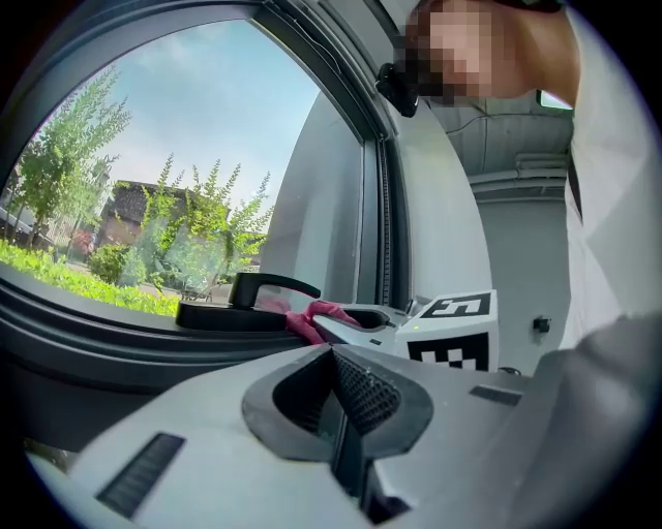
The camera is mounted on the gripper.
(1) Along the viewing direction, how far away is the spot at x=356, y=294?
Solution: approx. 42.6 cm
(2) Is the spot at x=355, y=389 farther from the camera than the cloth seen at x=303, y=324, or is it the other way around?
Solution: the cloth seen at x=303, y=324
(3) I need to know which of the spot at x=387, y=358 and the spot at x=382, y=226 is farther from the camera.
Solution: the spot at x=382, y=226
(4) Is the spot at x=287, y=354 set back farther from the camera than the spot at x=239, y=328? (Y/N)
Solution: N
